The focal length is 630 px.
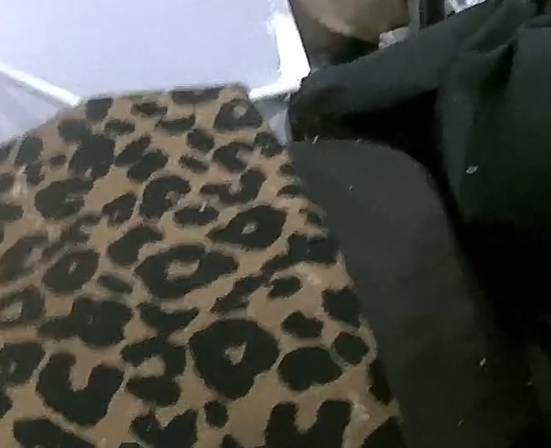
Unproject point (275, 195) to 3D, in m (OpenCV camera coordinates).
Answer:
(0.000, -0.012, 0.262)

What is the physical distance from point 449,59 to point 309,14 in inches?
10.65

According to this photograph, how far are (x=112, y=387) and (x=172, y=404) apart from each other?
20 millimetres

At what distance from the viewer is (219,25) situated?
0.323 m

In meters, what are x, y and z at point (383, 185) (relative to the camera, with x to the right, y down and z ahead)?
(0.050, -0.018, 0.291)

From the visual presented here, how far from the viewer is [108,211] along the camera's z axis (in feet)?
0.835

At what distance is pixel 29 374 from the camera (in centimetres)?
19.2

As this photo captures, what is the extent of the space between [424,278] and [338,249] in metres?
0.037

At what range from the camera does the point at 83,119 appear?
0.305 m

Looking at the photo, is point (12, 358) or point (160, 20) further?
point (160, 20)

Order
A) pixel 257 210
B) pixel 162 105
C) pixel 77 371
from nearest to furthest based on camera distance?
pixel 77 371, pixel 257 210, pixel 162 105

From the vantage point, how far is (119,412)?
18.5 cm

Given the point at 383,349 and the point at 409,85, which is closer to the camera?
the point at 383,349

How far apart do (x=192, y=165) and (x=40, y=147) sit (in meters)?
0.083

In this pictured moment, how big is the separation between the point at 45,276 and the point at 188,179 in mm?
74

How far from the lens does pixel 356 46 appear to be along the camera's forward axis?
0.570 metres

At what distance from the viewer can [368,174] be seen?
29.9cm

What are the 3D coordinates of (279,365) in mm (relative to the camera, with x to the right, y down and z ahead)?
(2, 45, 200)

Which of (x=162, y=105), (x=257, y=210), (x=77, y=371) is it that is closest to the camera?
(x=77, y=371)

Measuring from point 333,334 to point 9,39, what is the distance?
231 millimetres

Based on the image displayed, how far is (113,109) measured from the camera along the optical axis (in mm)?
304

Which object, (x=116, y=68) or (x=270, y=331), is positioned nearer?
(x=270, y=331)

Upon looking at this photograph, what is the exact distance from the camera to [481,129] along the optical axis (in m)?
0.286
